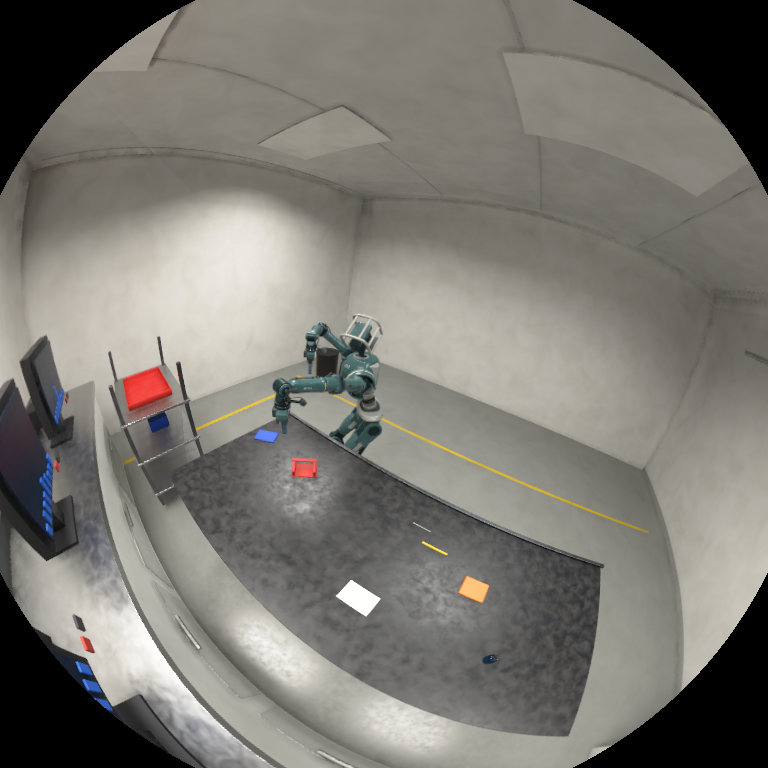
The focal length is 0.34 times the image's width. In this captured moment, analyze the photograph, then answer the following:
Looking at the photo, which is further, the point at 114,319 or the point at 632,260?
the point at 632,260

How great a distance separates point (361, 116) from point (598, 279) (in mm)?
3495

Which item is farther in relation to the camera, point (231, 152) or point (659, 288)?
point (659, 288)

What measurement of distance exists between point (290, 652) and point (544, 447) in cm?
369.3

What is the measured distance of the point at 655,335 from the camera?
2186 mm

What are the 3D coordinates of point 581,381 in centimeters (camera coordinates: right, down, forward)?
(297.4, -3.8, 309.2)

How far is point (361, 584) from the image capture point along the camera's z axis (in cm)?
74.0

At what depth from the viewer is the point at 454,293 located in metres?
3.82

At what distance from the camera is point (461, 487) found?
2.35 meters

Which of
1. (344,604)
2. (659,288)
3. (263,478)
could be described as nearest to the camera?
(344,604)

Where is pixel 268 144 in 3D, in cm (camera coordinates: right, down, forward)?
(-118.0, -244.8, 162.8)

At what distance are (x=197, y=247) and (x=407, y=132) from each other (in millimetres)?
2565

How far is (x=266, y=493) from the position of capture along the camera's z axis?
1.04 m

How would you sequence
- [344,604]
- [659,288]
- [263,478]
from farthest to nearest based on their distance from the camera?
[659,288] > [263,478] > [344,604]

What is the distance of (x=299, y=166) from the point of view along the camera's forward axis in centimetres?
240.2

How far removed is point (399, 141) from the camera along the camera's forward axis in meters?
1.66

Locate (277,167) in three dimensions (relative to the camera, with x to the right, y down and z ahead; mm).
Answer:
(-1419, -2885, 2369)

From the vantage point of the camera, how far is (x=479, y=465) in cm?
267.2

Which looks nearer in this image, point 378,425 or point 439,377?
point 378,425

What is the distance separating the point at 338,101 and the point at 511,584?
9.879 feet

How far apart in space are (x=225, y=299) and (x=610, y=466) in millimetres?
6076

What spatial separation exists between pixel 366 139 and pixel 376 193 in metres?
2.21

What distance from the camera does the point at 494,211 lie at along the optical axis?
301.6cm
